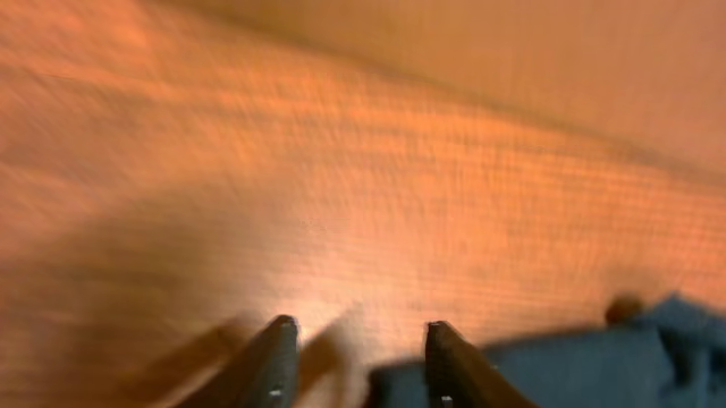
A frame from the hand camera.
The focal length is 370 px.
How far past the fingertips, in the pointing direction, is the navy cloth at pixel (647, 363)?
53 millimeters
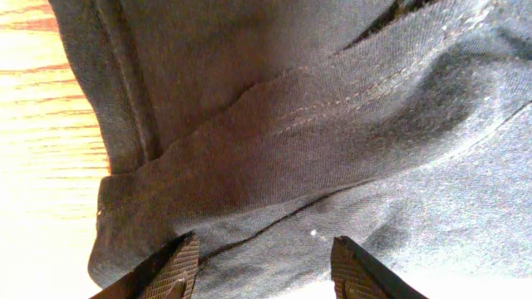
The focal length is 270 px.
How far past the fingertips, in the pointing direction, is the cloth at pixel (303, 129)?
18 millimeters
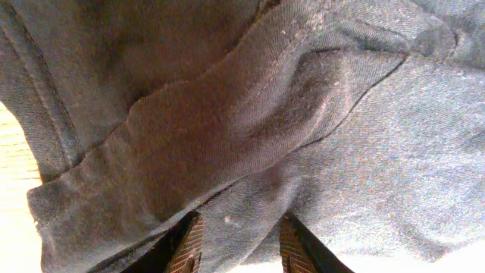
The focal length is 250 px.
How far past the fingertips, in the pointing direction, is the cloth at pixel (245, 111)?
9 millimeters
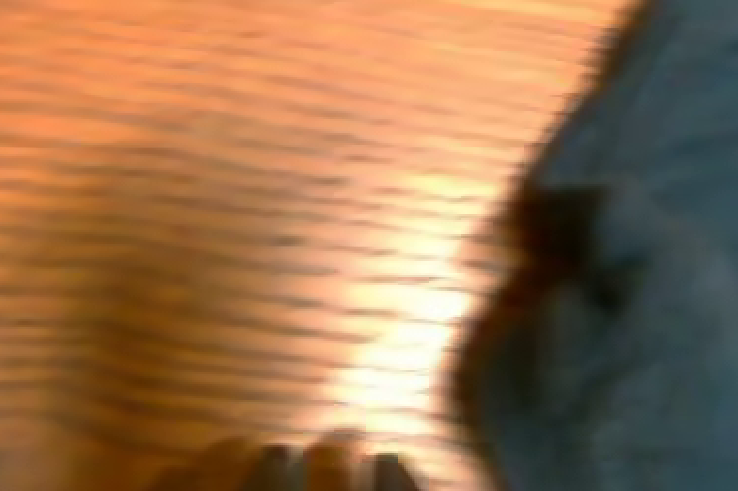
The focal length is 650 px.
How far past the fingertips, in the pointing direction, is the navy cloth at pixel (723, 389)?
17 millimeters
